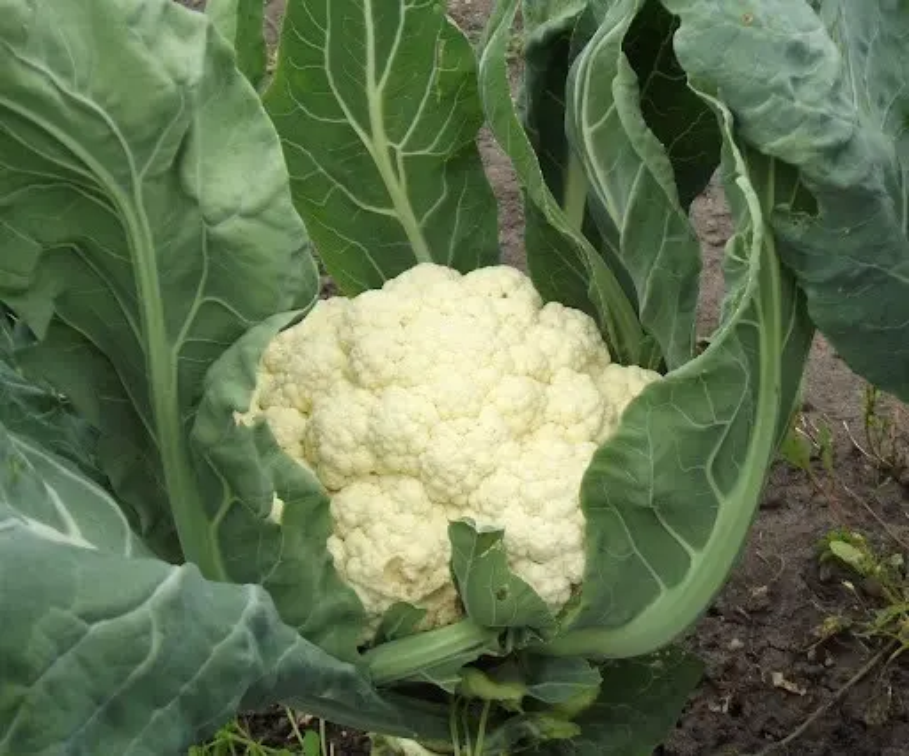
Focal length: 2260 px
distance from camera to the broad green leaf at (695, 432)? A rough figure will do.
98cm.
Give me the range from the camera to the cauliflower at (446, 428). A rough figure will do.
The depth is 104cm.
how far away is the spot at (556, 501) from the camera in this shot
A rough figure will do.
Close to 103cm.
